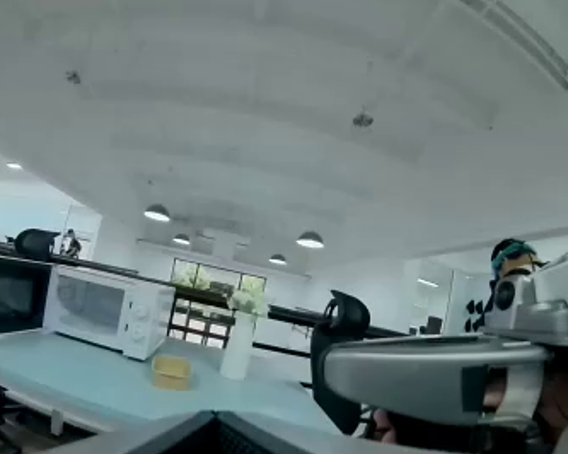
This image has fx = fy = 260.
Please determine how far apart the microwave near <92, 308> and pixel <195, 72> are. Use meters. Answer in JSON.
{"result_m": 2.925}
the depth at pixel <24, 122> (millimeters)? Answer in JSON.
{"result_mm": 2007}
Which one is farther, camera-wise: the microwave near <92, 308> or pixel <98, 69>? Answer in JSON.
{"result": "pixel <98, 69>"}
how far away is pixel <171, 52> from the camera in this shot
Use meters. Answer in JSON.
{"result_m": 2.487}
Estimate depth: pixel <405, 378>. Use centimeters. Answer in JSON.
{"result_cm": 9.9}
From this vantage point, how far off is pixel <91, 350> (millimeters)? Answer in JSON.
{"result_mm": 584}
